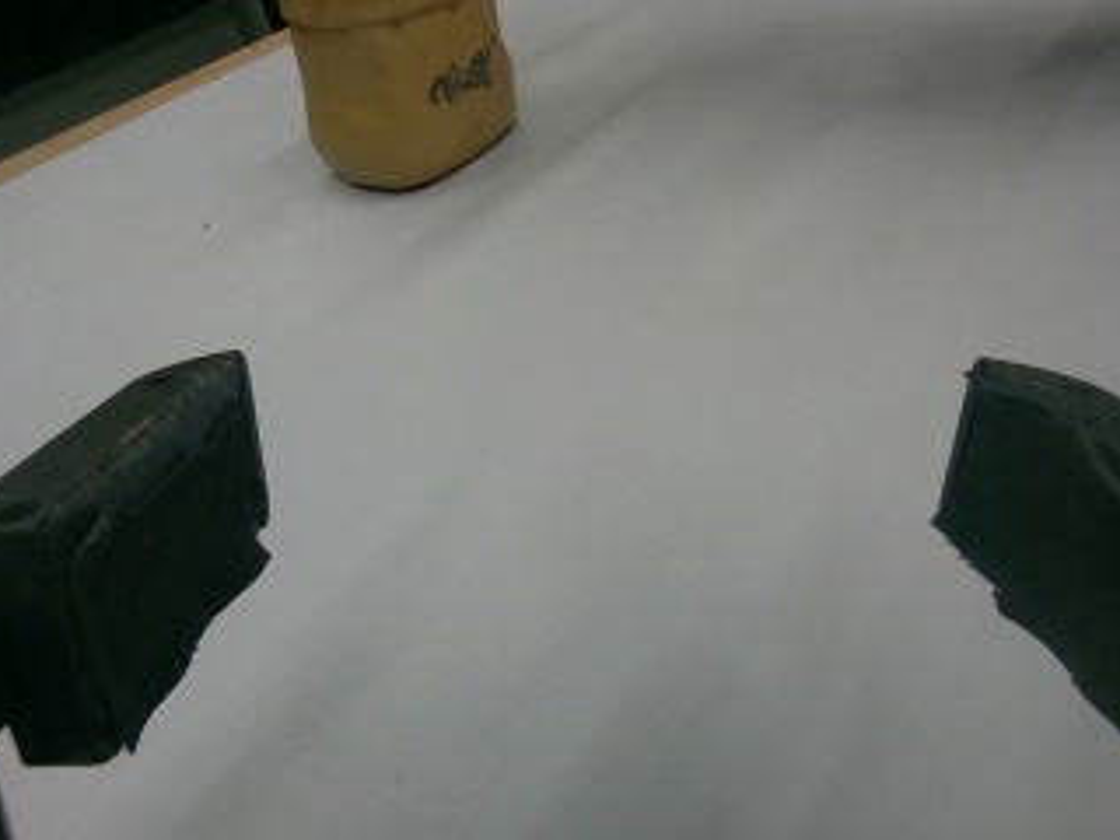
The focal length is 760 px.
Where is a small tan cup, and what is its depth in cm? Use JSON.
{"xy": [404, 61], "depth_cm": 26.1}
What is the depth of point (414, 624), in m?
0.16
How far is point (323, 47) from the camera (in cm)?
26.3
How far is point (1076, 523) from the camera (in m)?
0.07
